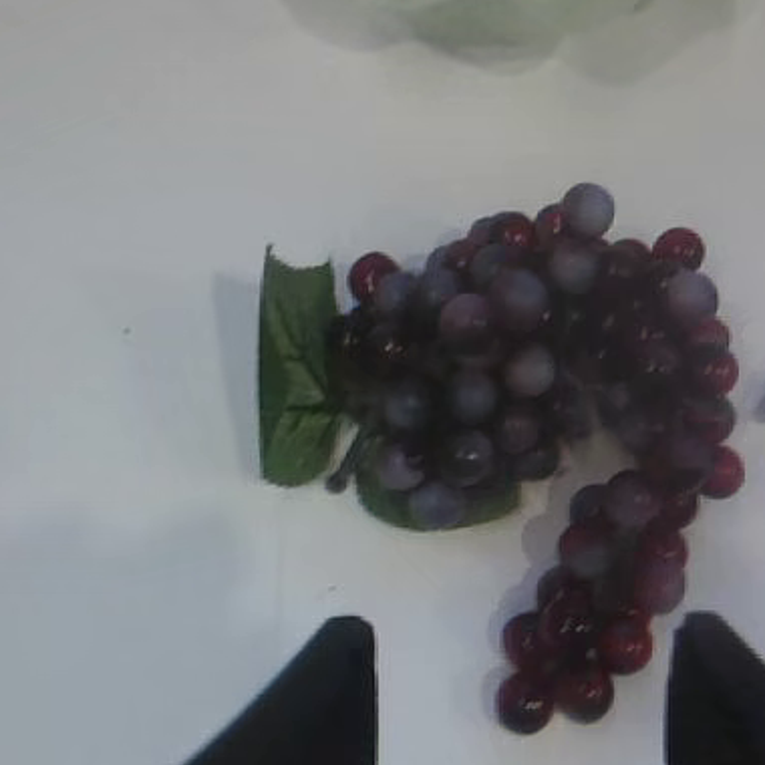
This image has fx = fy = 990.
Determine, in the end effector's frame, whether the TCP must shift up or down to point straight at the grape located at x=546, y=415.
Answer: down
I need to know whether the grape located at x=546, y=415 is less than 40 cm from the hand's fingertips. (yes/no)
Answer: yes
